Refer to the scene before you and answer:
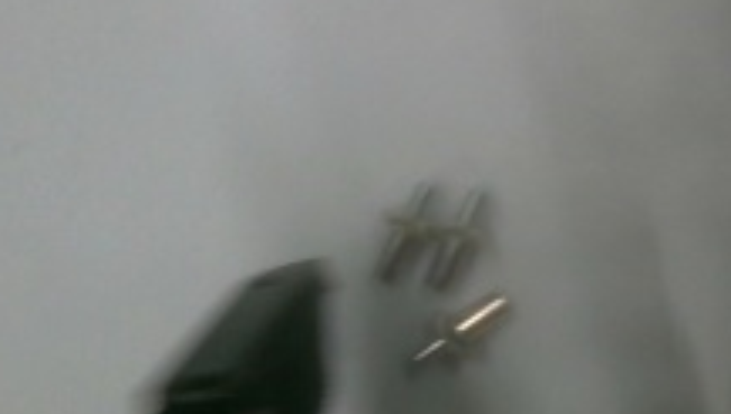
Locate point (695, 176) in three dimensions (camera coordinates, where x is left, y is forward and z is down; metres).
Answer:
(-0.055, 0.116, -0.005)

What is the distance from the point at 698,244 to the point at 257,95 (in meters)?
0.077

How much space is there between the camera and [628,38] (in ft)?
0.392

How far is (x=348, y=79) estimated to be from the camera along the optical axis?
0.125 meters

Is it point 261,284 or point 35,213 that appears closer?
point 261,284

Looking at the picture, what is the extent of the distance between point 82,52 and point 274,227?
1.69 inches

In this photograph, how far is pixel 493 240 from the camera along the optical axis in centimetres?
12.0

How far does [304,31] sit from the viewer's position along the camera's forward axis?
0.126m

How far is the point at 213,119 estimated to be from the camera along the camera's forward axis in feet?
0.417

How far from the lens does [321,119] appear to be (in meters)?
0.125

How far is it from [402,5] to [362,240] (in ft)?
0.129

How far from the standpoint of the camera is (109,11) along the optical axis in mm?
131

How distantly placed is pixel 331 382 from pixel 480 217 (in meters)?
0.036

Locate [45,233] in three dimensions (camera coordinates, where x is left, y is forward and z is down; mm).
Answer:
(52, 129, 5)

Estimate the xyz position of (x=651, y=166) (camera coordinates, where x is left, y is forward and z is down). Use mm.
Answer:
(-48, 117, -7)

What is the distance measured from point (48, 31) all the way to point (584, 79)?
89 millimetres

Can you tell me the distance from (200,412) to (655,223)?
8.2 cm

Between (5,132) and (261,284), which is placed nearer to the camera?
(261,284)

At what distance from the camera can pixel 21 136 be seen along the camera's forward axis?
0.131m

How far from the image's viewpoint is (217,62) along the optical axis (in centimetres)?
12.8

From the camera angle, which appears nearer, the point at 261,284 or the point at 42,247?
the point at 261,284
